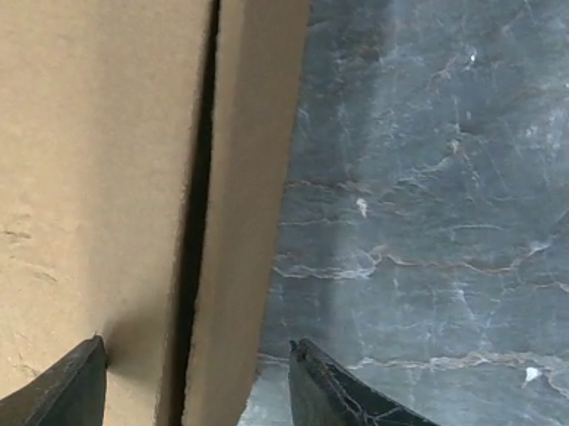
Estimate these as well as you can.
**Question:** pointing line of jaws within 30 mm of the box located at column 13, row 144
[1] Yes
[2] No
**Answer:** 2

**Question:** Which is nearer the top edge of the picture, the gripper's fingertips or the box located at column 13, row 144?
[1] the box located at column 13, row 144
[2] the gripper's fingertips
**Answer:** 1

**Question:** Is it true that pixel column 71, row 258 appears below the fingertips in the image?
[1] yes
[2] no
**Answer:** 2

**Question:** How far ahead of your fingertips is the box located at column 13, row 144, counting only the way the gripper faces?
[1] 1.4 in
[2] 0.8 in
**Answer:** 1

